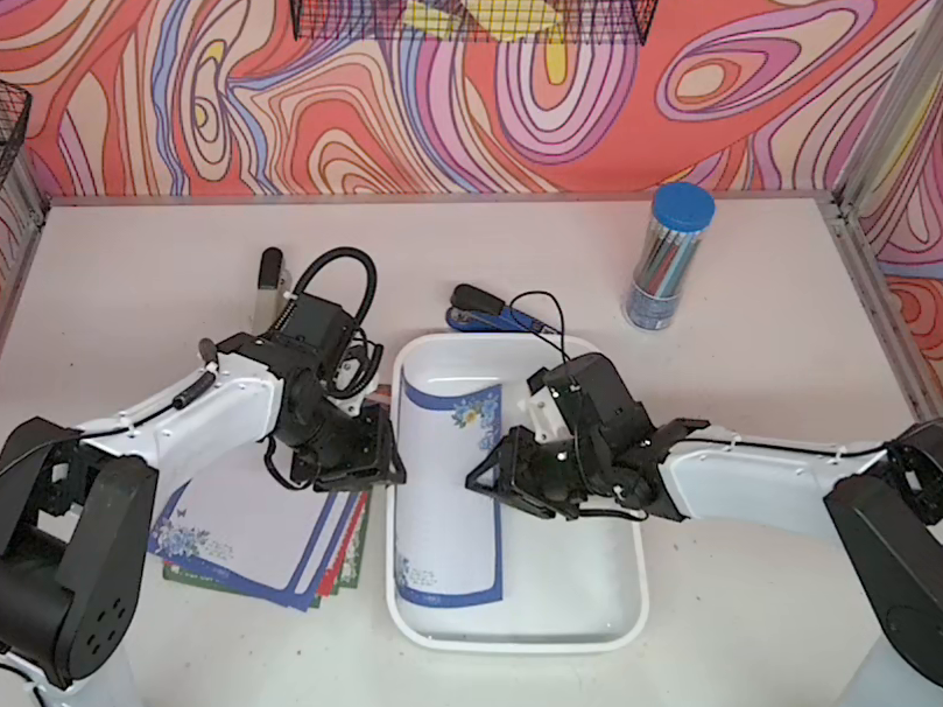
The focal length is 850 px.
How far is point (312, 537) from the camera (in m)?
0.909
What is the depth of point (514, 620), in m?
0.854
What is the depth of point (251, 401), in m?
0.631
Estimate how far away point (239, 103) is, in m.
1.149
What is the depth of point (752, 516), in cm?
61.3
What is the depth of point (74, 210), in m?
1.246
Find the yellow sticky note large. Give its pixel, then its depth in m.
(511, 12), 0.925 m
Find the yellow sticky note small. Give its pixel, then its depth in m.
(440, 25), 0.850 m
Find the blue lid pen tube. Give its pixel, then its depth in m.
(683, 212), 0.949 m
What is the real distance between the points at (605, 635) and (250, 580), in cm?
36.2
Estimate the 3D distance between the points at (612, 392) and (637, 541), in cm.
18.2
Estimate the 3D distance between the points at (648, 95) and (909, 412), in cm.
51.0
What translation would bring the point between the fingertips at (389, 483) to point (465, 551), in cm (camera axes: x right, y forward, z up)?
7.8, -1.6, -6.6
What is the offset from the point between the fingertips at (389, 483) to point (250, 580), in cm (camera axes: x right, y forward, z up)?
-14.3, -1.7, -9.5
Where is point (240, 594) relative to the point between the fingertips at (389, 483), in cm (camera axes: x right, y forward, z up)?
-15.1, -2.6, -10.6
